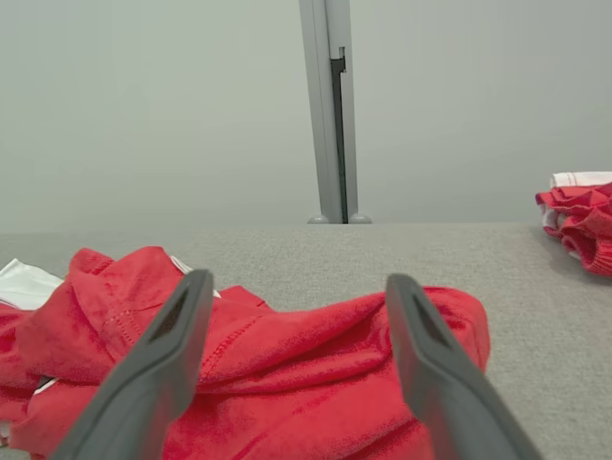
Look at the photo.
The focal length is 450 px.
Operator: What's the distance to the spot at pixel column 370, row 456 from the camera position?
A. 16.7 cm B. 9.6 cm
Robot: A.
Operator: Is the spot at pixel column 241, row 210 or is the spot at pixel column 14, row 280 the farther one from the camera?
A. the spot at pixel column 241, row 210 B. the spot at pixel column 14, row 280
Robot: A.
Operator: Work out whether the spot at pixel column 211, row 94 or the spot at pixel column 212, row 356 is the more distant one.
A. the spot at pixel column 211, row 94 B. the spot at pixel column 212, row 356
Robot: A.
Operator: So how far is the spot at pixel column 14, row 280 from the spot at pixel column 393, row 401?
A. 20.3 cm B. 13.6 cm C. 30.3 cm
Robot: C.
Operator: Which of these two is further from the camera: the spot at pixel column 393, row 401, the spot at pixel column 140, row 302?
A. the spot at pixel column 393, row 401 B. the spot at pixel column 140, row 302
Robot: B.
Operator: Let me check the distance from the spot at pixel column 140, row 302 to the spot at pixel column 212, row 356.
A. 1.5 cm B. 2.7 cm C. 4.8 cm
Robot: C.
Operator: what's the real distance the spot at pixel column 370, row 456 to the spot at pixel column 241, row 210
A. 17.1 cm B. 32.7 cm C. 62.5 cm D. 119.6 cm
Robot: C.
